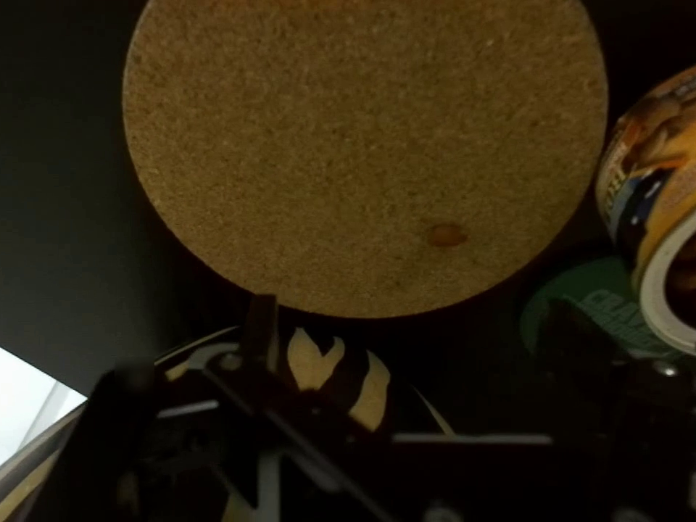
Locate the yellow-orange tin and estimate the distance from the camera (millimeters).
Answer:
(693, 159), 159 millimeters

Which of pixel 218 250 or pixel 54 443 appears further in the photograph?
pixel 218 250

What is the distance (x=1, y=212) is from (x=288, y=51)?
169 mm

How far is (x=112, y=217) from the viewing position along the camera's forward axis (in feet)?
0.80

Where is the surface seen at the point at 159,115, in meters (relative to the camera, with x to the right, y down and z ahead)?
(-0.072, -0.055, 0.197)

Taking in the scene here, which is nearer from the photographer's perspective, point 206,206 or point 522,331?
point 206,206

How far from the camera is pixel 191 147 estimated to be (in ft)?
0.68

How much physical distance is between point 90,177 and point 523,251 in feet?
0.62

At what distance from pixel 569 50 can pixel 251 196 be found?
12.5 cm

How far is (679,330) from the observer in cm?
18.7

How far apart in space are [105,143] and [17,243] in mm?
90

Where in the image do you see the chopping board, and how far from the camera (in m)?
(360, 138), 0.199 m

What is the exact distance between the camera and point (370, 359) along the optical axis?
0.884 ft

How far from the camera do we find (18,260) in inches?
10.60

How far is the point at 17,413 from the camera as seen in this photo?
3.029ft

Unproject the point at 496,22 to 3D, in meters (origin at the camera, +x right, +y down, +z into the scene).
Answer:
(0.045, -0.074, 0.169)

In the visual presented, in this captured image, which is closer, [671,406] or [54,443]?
[671,406]

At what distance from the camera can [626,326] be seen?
266 mm

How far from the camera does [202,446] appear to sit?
114mm
